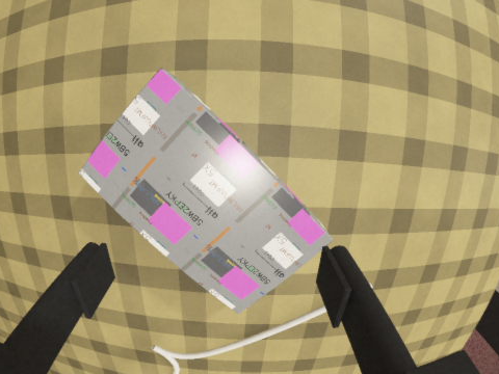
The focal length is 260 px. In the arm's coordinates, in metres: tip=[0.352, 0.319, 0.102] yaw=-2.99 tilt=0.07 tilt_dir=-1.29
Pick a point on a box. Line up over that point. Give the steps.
Box: pixel (202, 195)
Spot straight below the gripper: (220, 215)
Gap right in the picture ≈ -0.010 m
Gap up in the picture ≈ 0.012 m
Picture right, in the arm's axes = (cos(yaw), sin(yaw)) = (cos(-2.99), sin(-2.99)) = (-0.989, -0.151)
Picture up, in the arm's axes = (-sin(yaw), cos(yaw)) = (0.151, -0.989)
Move = gap right × picture right + gap up × picture up = -0.010 × (-0.989, -0.151) + 0.012 × (0.151, -0.989) = (0.012, -0.010) m
Target = tip + move = (0.352, 0.319) + (0.012, -0.010) = (0.364, 0.309) m
Distance to move = √(0.012² + (-0.010)²) = 0.016 m
Lined up already (within 0.02 m)? 0.016 < 0.02, so yes
